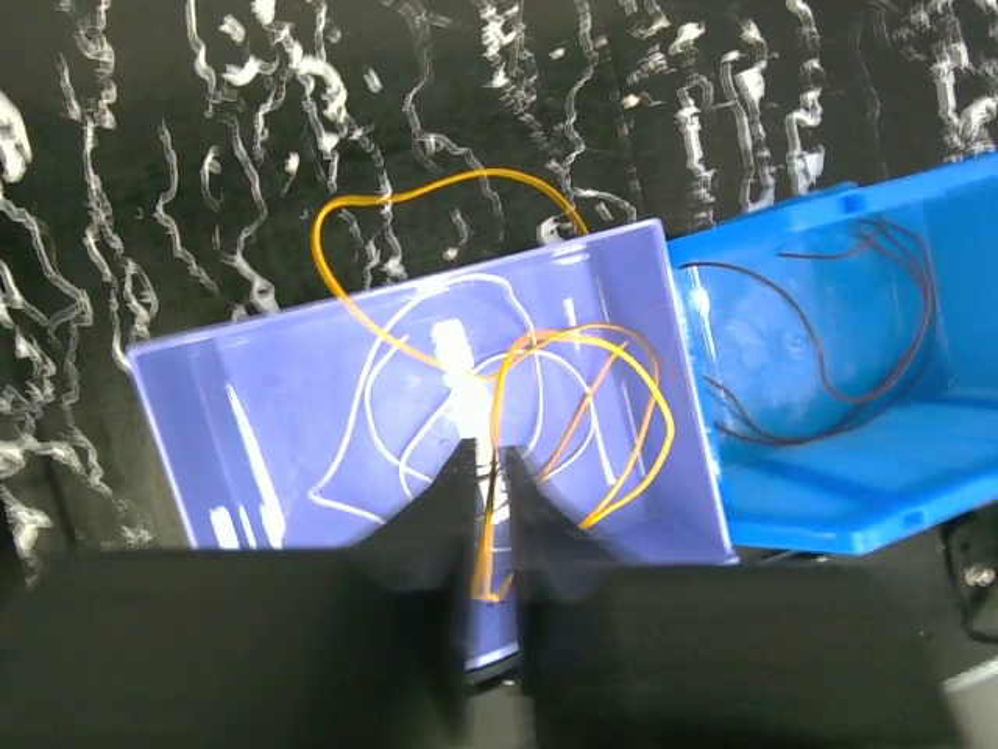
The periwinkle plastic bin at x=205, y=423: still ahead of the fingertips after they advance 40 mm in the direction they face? yes
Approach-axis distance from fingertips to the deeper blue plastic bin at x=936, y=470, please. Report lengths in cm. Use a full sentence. Depth-wise, along the approach, the deeper blue plastic bin at x=936, y=470 lies in front of the fingers by 7.6 cm.
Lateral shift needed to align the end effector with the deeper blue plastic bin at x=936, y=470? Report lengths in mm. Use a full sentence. In the left-right direction, the deeper blue plastic bin at x=936, y=470 is displaced from the claw by 213 mm to the right.
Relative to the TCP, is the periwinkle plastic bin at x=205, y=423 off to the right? no
